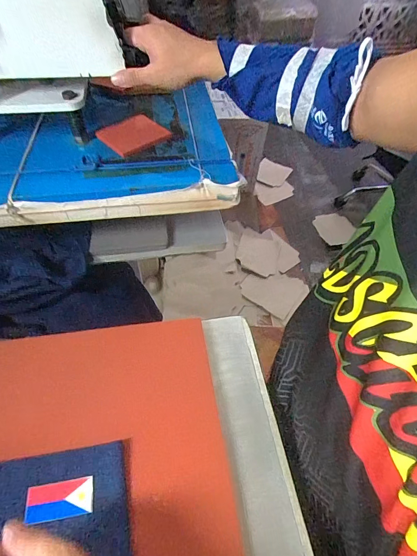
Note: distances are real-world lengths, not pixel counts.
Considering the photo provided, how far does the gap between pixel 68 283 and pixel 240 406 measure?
317mm

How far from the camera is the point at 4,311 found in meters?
0.467

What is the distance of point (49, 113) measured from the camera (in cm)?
45.4

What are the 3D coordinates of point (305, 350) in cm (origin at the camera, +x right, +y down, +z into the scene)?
(11.0, 8.3, 37.1)

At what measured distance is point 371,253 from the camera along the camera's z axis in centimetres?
25.5

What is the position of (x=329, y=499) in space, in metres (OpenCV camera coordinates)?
(0.115, 0.210, 0.310)

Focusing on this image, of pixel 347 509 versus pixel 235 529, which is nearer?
pixel 347 509

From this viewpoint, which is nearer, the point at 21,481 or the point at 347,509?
the point at 347,509

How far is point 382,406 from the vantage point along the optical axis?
22.8 centimetres

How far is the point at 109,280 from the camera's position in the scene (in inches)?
23.22

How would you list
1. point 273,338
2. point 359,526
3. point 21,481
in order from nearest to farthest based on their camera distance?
point 359,526, point 21,481, point 273,338

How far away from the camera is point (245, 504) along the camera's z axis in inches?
14.04

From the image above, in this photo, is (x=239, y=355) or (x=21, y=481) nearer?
(x=21, y=481)

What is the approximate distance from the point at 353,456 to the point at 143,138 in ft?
1.617

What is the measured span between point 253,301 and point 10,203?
125.1 cm

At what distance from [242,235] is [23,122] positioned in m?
1.370

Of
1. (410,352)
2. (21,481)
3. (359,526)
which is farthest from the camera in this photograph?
(21,481)

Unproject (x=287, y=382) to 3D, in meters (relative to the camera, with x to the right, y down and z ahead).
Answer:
(0.101, 0.133, 0.418)

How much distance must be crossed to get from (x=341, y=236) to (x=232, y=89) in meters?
1.656

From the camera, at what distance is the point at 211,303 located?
1507 millimetres

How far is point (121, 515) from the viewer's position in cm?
33.1

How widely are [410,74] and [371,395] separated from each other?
274 mm

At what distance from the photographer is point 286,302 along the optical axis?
159.3 cm
